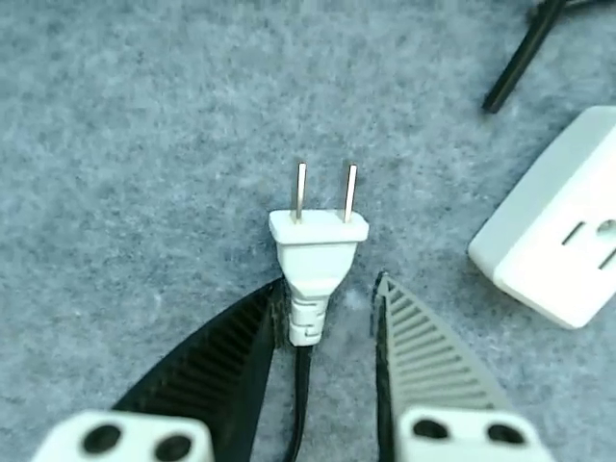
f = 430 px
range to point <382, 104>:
110 millimeters
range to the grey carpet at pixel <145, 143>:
115 millimeters
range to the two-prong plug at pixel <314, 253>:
110 millimeters
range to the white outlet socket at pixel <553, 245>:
100 millimeters
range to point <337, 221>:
110 millimeters
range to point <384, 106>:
110 millimeters
